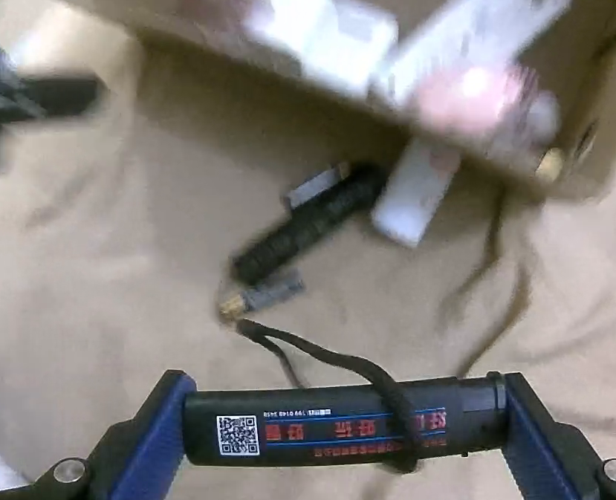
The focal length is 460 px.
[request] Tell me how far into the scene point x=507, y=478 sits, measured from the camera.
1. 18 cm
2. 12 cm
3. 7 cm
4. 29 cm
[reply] 1
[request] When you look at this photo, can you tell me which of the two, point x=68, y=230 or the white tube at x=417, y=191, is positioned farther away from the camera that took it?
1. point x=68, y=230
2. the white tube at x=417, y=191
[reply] 1
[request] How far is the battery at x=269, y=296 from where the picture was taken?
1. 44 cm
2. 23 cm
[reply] 2
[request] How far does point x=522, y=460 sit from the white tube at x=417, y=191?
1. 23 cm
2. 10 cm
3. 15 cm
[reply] 3
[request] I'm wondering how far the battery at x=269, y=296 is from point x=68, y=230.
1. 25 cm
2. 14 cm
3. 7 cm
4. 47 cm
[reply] 2
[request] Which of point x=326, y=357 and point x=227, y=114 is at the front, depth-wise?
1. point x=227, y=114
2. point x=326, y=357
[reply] 2
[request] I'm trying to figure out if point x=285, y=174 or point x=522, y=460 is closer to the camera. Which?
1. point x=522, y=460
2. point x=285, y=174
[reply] 1
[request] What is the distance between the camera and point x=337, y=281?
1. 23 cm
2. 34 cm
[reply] 1
